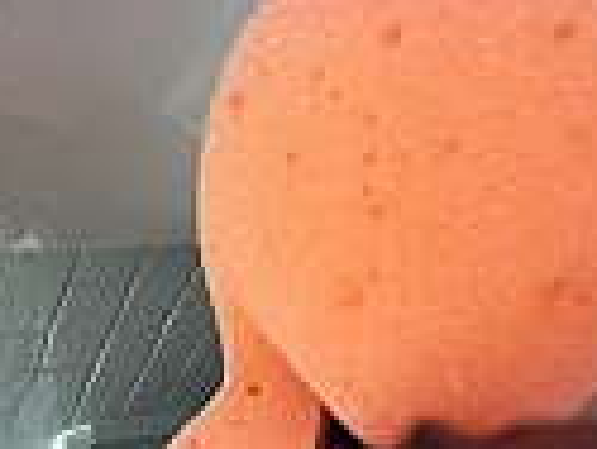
Operator: Give the depth of the spot at (198, 317) relative to the camera.
Options: 68.3 cm | 168.6 cm | 107.3 cm
Robot: 68.3 cm
Operator: Estimate the distance between the camera and the spot at (26, 236).
Options: 25.1 cm | 12.4 cm
Robot: 25.1 cm
Operator: Using depth, how far is the spot at (112, 293) from the spot at (198, 102)?
Options: 14.0 cm | 40.7 cm | 28.5 cm | 20.0 cm
Robot: 40.7 cm
